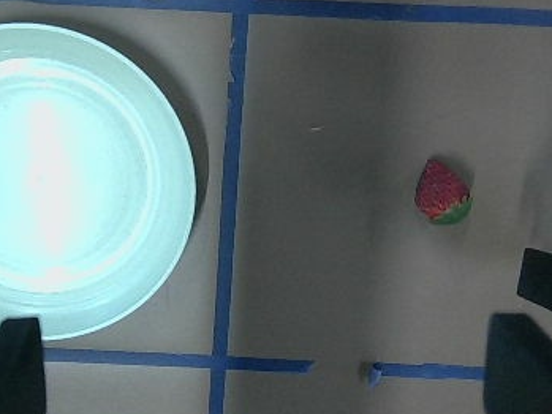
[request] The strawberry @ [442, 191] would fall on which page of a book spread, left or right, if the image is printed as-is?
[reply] right
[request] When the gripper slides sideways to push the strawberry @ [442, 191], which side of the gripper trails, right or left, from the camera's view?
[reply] left
